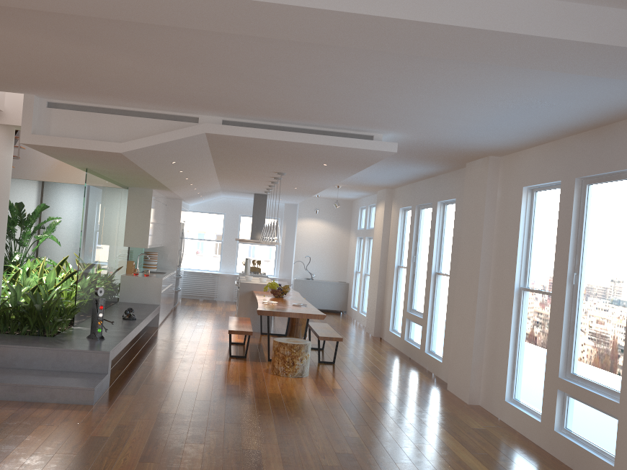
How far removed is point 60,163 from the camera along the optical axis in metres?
10.9

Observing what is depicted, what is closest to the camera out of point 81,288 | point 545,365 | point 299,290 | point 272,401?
point 545,365

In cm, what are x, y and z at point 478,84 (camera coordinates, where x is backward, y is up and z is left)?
(-413, 97, -106)

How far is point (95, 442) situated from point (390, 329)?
7.01 meters

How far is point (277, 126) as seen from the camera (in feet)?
20.0

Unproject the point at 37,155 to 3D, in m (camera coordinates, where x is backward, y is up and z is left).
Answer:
(-10.83, 1.36, 4.71)

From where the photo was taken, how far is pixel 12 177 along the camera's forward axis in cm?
1078

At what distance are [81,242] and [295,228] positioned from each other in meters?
8.42

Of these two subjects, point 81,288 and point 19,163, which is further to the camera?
point 19,163

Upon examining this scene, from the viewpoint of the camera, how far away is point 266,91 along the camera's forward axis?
4.81 m

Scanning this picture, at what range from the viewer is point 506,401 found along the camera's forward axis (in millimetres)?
6303

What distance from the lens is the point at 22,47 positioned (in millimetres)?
4132

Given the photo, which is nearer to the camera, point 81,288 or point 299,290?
point 81,288

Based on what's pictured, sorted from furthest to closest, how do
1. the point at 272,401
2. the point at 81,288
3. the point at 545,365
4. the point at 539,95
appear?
the point at 81,288
the point at 272,401
the point at 545,365
the point at 539,95

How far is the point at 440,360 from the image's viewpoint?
836cm

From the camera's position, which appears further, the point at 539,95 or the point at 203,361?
the point at 203,361

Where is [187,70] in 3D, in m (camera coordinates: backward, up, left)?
(-4.36, 1.13, 0.86)

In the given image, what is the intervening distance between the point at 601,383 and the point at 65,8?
4.45 meters

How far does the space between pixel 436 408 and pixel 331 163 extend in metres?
2.91

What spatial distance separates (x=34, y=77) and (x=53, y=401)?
9.11 ft

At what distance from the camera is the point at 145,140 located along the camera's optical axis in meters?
5.78

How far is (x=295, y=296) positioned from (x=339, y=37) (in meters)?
7.65

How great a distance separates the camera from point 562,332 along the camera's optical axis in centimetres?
538
